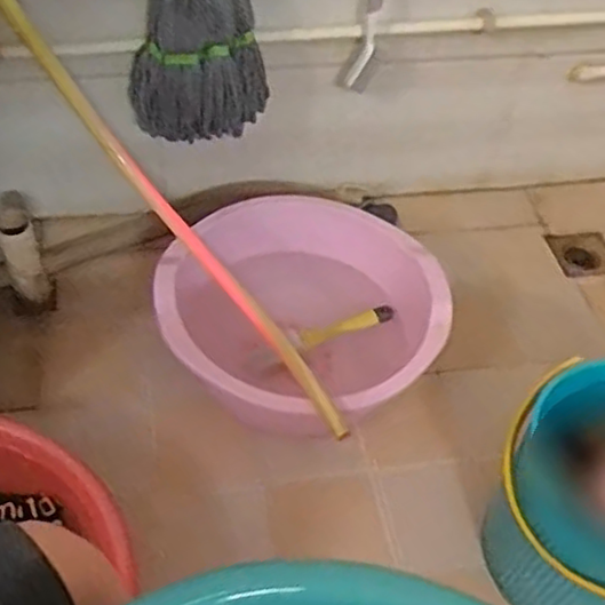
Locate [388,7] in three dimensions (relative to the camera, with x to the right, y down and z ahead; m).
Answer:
(0.121, -0.417, 1.109)

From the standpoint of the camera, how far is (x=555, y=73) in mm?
1351

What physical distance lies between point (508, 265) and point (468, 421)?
1.376 ft

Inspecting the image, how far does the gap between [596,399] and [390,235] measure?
38.6 cm

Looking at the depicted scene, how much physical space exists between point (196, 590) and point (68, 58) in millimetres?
844

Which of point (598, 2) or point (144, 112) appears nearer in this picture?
point (144, 112)

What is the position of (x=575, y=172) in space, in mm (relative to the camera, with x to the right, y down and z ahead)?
(522, -250, 1535)

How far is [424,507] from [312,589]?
717mm

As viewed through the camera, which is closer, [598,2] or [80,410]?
[80,410]

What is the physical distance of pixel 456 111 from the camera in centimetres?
135.8

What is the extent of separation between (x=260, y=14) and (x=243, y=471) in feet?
2.112

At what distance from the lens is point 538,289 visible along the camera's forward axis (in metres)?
1.503

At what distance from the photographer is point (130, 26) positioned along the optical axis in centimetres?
104.4

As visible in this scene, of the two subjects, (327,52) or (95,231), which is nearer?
(327,52)

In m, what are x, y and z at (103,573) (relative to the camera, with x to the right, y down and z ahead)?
(-0.141, 0.191, 0.553)

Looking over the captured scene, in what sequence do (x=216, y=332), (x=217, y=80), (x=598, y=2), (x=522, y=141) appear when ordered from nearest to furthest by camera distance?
(x=217, y=80) → (x=216, y=332) → (x=598, y=2) → (x=522, y=141)

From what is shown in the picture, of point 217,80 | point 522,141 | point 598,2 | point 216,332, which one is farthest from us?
point 522,141

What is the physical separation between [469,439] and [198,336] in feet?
1.433

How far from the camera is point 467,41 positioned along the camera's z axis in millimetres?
1236

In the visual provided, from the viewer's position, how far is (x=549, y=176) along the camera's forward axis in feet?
5.037

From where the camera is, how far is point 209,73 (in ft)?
3.378

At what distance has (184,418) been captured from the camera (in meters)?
1.147

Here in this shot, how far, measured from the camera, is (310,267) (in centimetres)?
118.9
